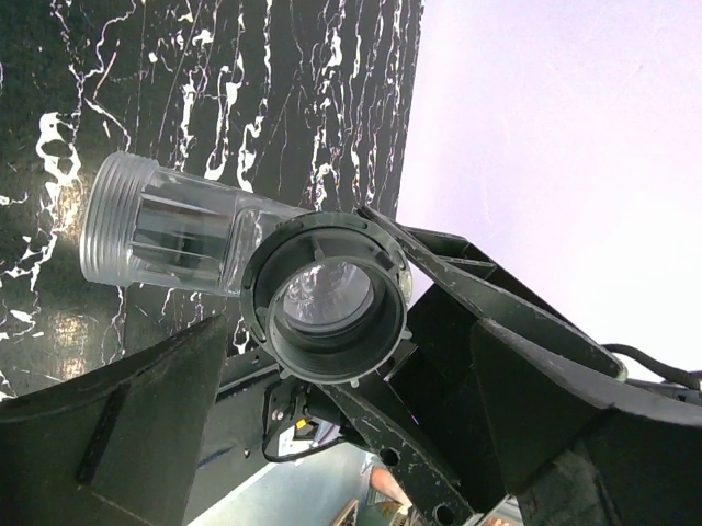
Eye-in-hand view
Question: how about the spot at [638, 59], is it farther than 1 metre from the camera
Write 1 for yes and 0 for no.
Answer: 0

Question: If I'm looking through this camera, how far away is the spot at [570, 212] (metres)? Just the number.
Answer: 0.683

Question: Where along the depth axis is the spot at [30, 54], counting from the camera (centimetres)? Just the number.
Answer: 23.8

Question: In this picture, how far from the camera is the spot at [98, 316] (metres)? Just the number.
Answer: 0.302

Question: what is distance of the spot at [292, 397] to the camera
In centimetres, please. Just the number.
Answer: 54.4

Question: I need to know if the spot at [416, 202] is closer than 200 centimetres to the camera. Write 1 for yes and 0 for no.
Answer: 1

